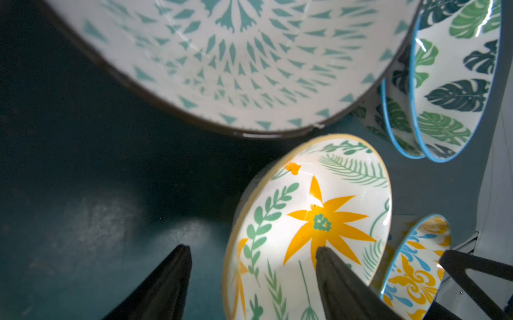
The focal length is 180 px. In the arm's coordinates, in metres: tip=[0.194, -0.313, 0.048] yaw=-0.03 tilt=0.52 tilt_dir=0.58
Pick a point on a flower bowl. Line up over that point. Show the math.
Flower bowl: pixel (277, 221)
Going straight down, the gripper lands at: (230, 219)
Offset right in the picture ≈ 0.035 m
Offset up in the picture ≈ -0.005 m
Picture right, in the arm's axes = (cos(yaw), sin(yaw)) = (cos(-0.03), sin(-0.03)) = (1.000, -0.030)
Picture up, in the arm's axes = (-sin(yaw), cos(yaw)) = (0.030, 1.000)
Move = offset right · picture right + offset up · picture up = 0.035 · (1.000, -0.030) + (-0.005) · (0.030, 1.000) = (0.035, -0.006) m
New position = tip + move = (0.194, -0.313) + (0.035, -0.006) = (0.229, -0.319) m
Length of the move = √(0.035² + (-0.006)²) = 0.036 m
Already lined up (within 0.02 m)? 0.036 ≥ 0.02, so no
